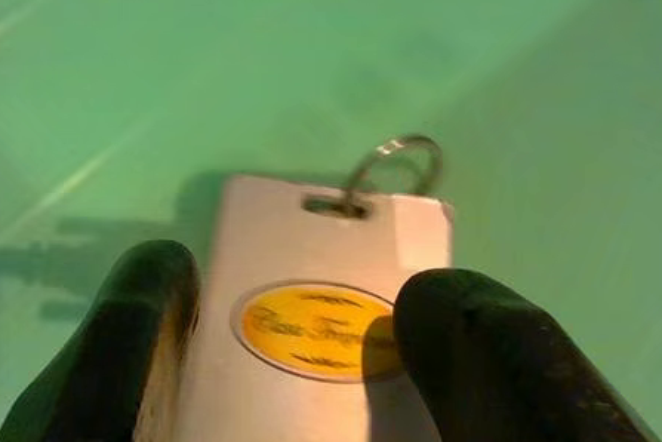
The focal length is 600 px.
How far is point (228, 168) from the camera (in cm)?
14.6
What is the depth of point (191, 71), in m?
0.157
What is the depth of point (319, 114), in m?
0.154
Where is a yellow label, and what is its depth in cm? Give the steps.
Location: (323, 331)
Edges: (317, 284), (317, 378)
Span in pixels = 378 − 284 = 94 px
Actual span ≈ 1.7 cm
Depth = focal length × actual span ÷ span in pixels = 600 × 1.7 ÷ 94 = 10.9 cm
